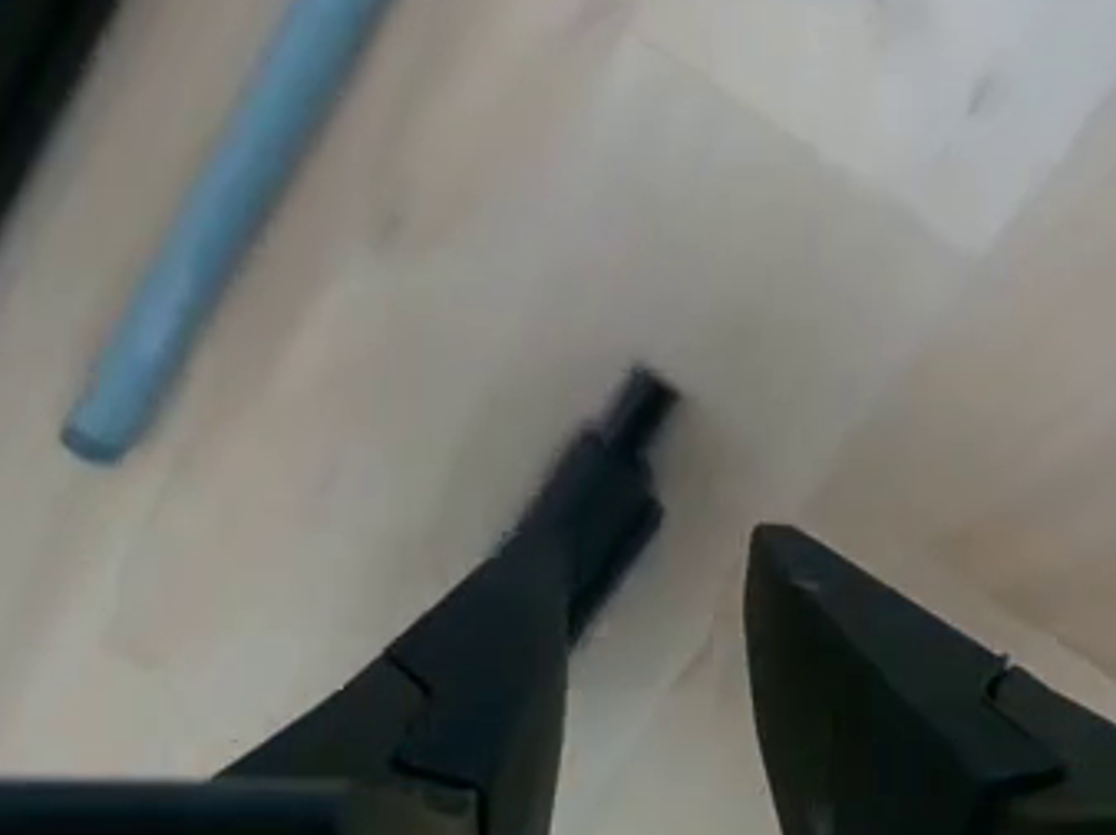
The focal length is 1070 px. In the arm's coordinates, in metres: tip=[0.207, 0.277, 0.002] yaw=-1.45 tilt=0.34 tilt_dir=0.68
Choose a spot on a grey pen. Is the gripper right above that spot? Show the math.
Grey pen: pixel (259, 123)
Going straight down, the gripper lands at: (672, 560)
Error right in the image ≈ -0.045 m
Error up in the image ≈ 0.049 m
Image right, in the arm's axes = (cos(yaw), sin(yaw)) = (cos(-1.45), sin(-1.45)) = (0.121, -0.993)
Image up, in the arm's axes = (-sin(yaw), cos(yaw)) = (0.993, 0.121)
Move = error right * image right + error up * image up = -0.045 * (0.121, -0.993) + 0.049 * (0.993, 0.121) = (0.043, 0.051) m
Goal = tip + move = (0.207, 0.277) + (0.043, 0.051) = (0.250, 0.328) m
Distance to move = sqrt(0.043^2 + 0.051^2) = 0.067 m
Lined up (within 0.02 m)? 0.067 >= 0.02, so no
